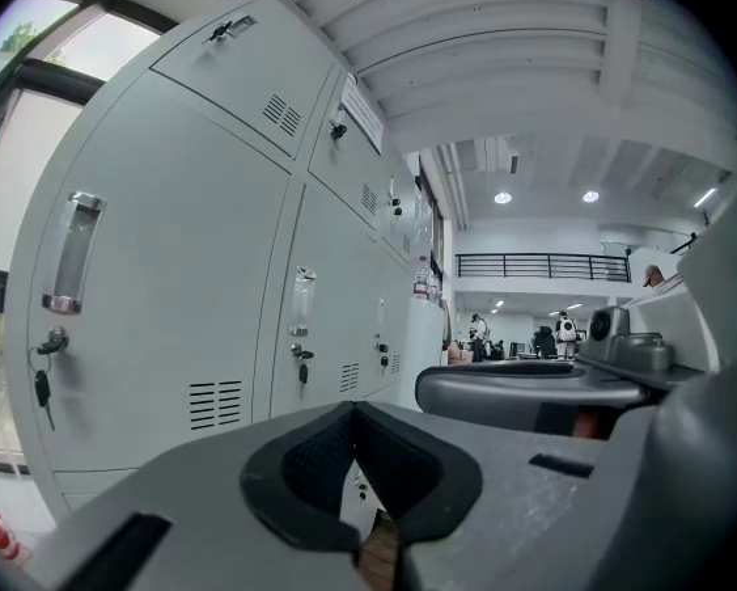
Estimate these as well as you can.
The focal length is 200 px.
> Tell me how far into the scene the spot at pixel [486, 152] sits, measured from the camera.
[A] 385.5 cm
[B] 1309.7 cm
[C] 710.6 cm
A
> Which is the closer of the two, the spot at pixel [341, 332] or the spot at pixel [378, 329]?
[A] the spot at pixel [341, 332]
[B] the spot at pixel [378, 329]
A
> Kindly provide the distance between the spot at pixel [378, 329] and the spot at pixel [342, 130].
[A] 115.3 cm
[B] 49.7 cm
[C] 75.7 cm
B
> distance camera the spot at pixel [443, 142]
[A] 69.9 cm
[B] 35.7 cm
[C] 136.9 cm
C
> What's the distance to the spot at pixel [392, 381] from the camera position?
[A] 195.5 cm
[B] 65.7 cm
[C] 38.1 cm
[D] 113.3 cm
B
